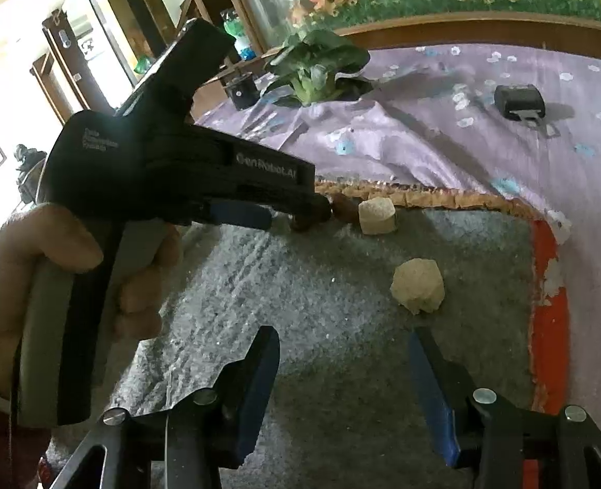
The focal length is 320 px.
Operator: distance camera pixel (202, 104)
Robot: That's 168.6 cm.
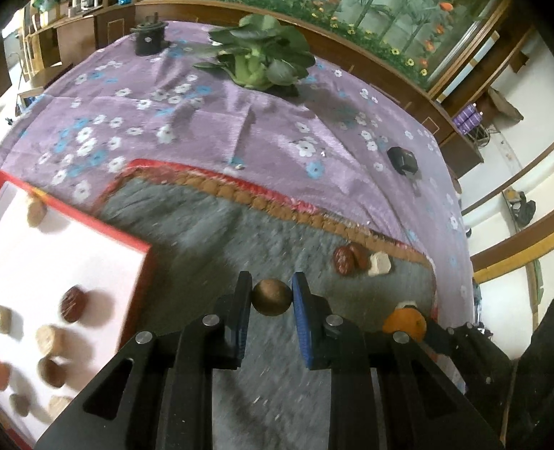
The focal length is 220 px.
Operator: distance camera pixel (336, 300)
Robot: That's 18.9 cm.
